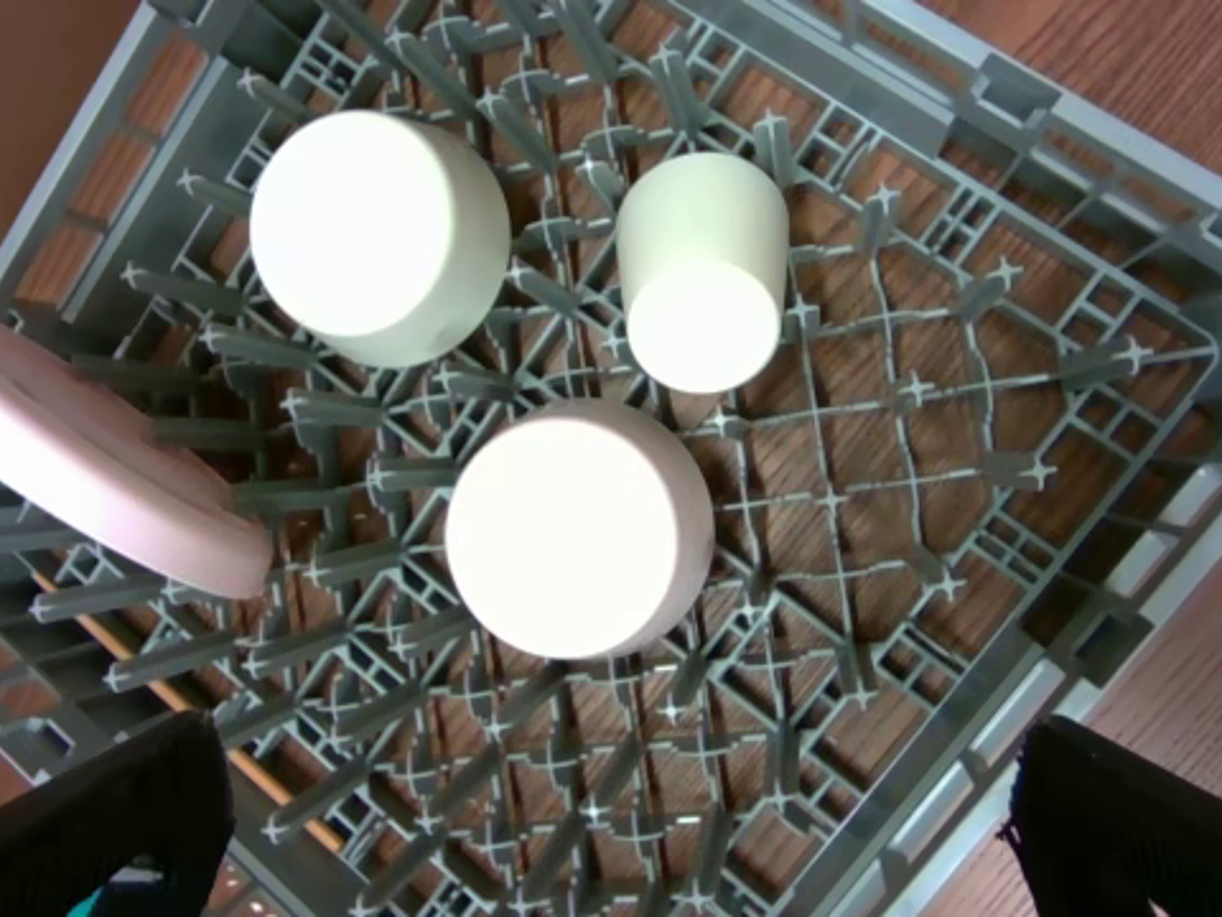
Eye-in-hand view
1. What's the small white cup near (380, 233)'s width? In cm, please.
11.3 cm
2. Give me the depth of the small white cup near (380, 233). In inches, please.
14.0 in
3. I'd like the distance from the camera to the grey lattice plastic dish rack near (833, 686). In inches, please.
15.3 in
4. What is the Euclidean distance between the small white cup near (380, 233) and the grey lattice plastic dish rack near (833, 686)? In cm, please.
29.1 cm
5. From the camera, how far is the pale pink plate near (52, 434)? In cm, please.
27.7 cm
